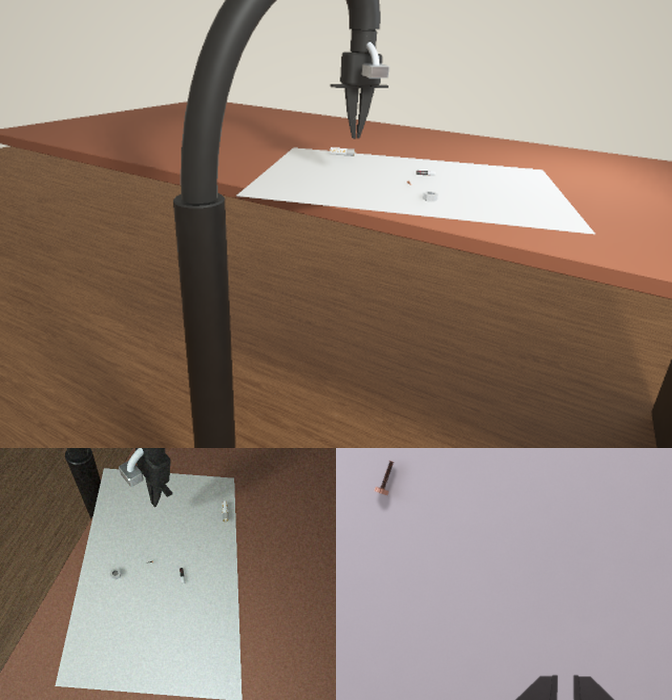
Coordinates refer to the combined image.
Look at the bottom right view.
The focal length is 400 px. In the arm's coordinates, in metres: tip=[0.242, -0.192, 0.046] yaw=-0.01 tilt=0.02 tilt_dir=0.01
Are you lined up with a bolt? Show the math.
Bolt: pixel (385, 480)
Spot straight below the gripper: (562, 619)
Error right in the image ≈ -0.098 m
Error up in the image ≈ 0.079 m
Image right, in the arm's axes = (cos(yaw), sin(yaw)) = (cos(-0.01), sin(-0.01)) = (1.000, -0.010)
Image up, in the arm's axes = (-sin(yaw), cos(yaw)) = (0.010, 1.000)
Move = error right × image right + error up × image up = -0.098 × (1.000, -0.010) + 0.079 × (0.010, 1.000) = (-0.097, 0.080) m
New position = tip + move = (0.242, -0.192) + (-0.097, 0.080) = (0.145, -0.112) m
Length of the move = √((-0.097)² + 0.080²) = 0.126 m
Lined up (within 0.02 m)? 0.126 ≥ 0.02, so no
